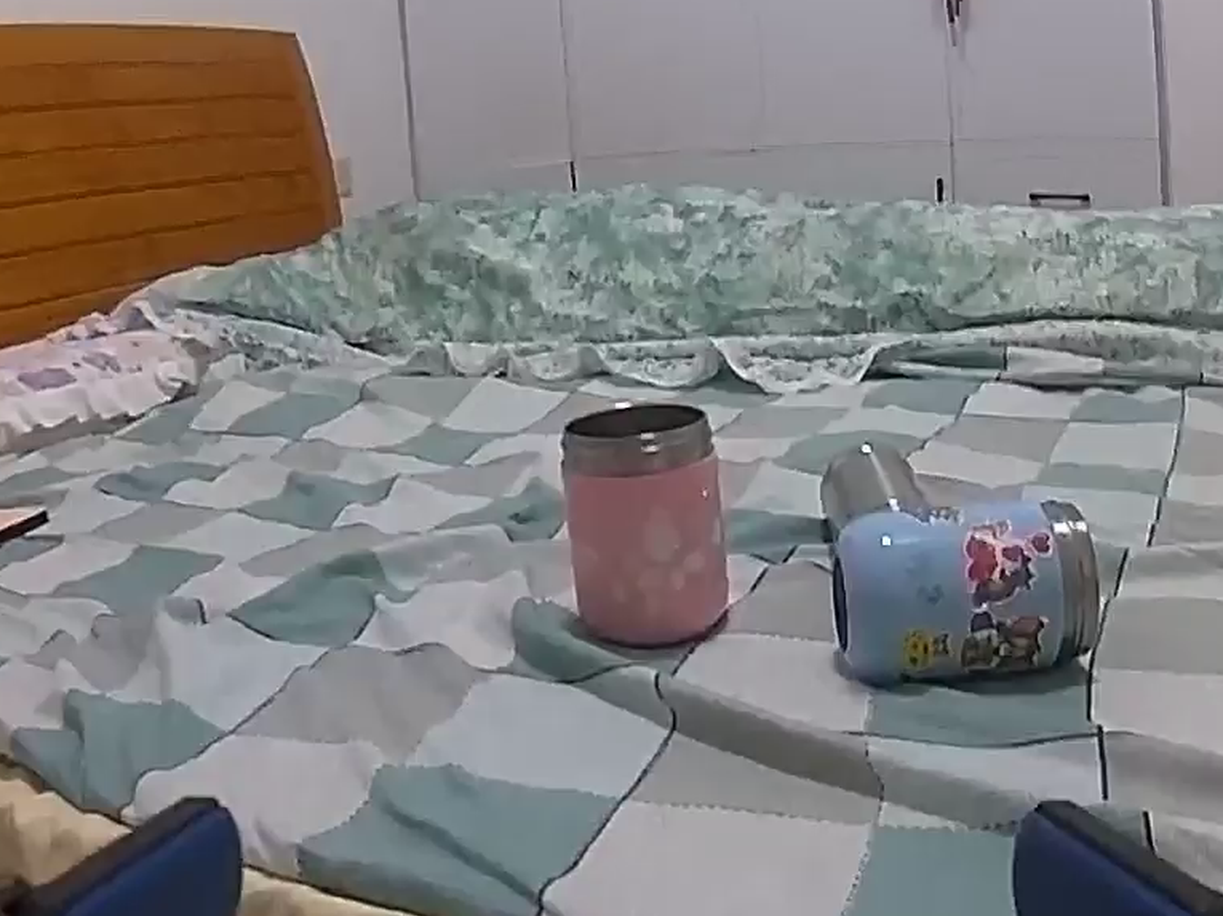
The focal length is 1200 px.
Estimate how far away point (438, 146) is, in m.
2.69
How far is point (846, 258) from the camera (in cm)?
129.9
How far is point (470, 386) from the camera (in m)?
1.23
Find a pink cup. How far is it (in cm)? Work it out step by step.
Pixel: (641, 467)
Edges: (569, 534), (723, 517)
Span in pixels = sqrt((723 - 569)^2 + (534 - 517)^2) = 155 px
Actual span: about 7.8 cm
Distance from the camera = focal length * actual span / span in pixels = 1200 * 7.8 / 155 = 60.4 cm
